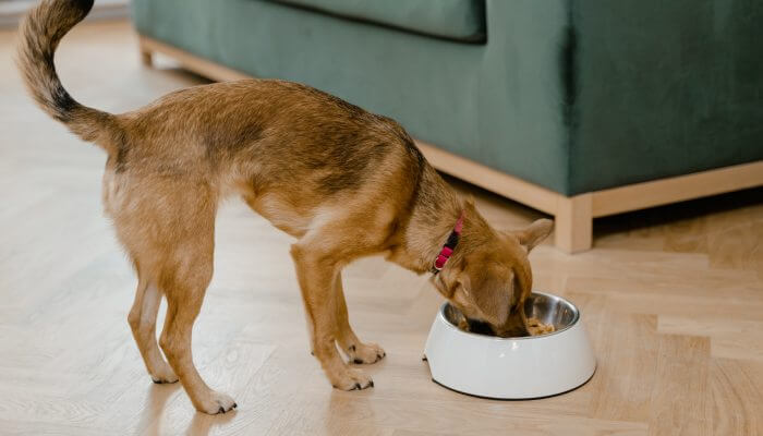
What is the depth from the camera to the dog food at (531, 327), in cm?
249.2
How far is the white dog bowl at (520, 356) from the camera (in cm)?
235.0
